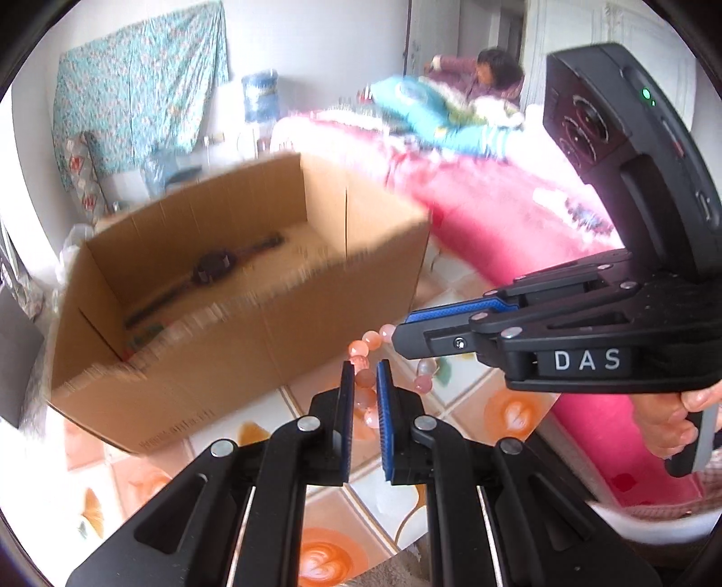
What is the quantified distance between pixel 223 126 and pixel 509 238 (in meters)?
2.02

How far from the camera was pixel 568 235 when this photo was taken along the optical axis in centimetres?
32.2

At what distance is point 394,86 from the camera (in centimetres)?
63.6

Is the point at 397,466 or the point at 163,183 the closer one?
the point at 397,466

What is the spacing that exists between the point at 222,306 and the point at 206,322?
0.01 meters

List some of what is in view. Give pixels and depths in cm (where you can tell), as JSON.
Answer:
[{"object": "pink bed", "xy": [497, 217], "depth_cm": 34.6}, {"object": "floral cloth", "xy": [140, 90]}, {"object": "pink bead bracelet", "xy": [363, 352]}, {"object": "water jug", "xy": [260, 95]}, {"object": "cardboard box", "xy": [253, 325], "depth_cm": 14.5}]

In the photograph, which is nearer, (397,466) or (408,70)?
(397,466)

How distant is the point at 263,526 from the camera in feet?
0.13

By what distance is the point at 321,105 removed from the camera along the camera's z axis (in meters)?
1.76

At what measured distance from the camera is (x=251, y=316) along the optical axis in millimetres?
140

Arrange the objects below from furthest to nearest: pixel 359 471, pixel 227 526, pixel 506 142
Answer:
pixel 506 142, pixel 359 471, pixel 227 526

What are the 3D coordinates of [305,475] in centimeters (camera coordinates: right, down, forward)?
(-1.5, 4.5, 6.2)

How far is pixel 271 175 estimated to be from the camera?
29.9 centimetres

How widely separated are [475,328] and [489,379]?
15.2 cm

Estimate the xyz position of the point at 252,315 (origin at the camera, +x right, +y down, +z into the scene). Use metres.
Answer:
(-0.058, 0.006, 0.140)

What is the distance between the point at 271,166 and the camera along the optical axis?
0.955ft

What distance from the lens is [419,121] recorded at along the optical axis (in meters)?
0.63

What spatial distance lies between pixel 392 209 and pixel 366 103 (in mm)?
707
